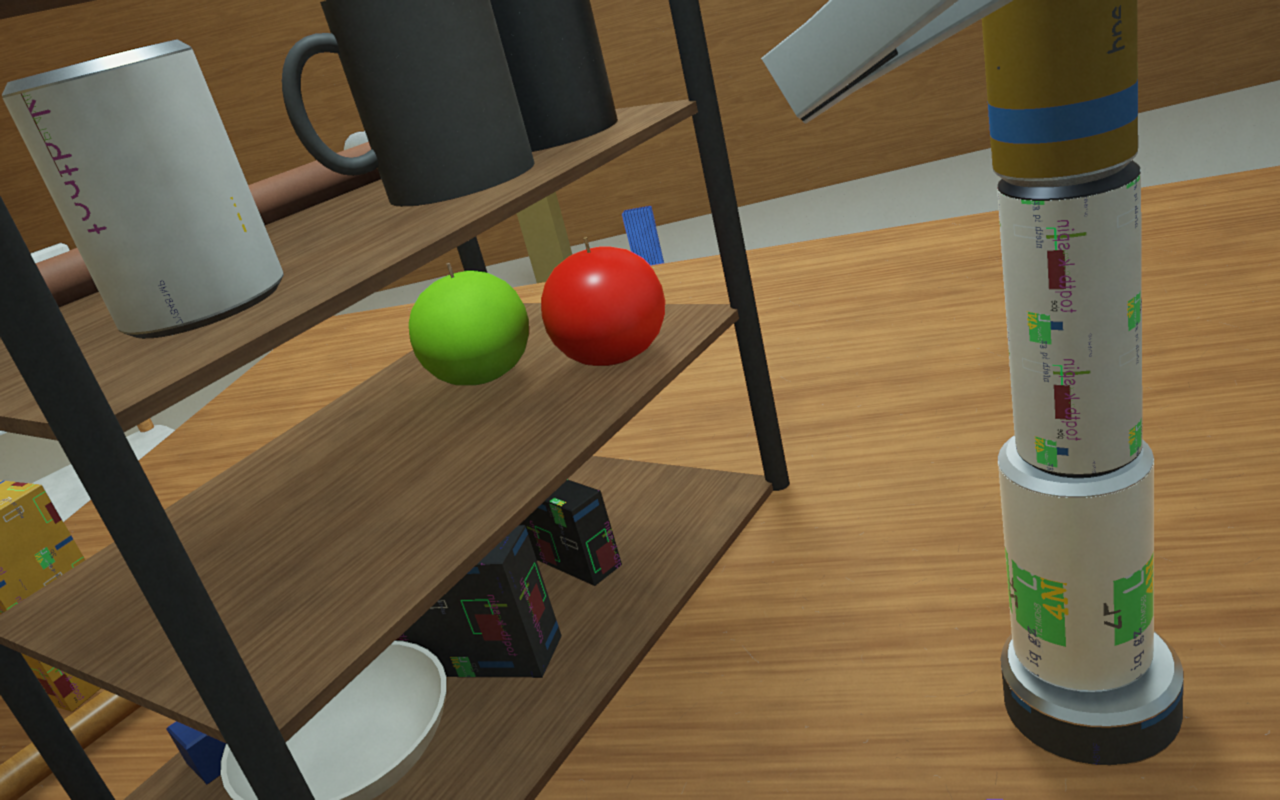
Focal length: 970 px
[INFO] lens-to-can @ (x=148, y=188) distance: 15.2 in
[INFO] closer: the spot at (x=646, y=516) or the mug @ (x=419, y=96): The mug @ (x=419, y=96)
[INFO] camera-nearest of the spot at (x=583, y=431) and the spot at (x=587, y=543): The spot at (x=583, y=431)
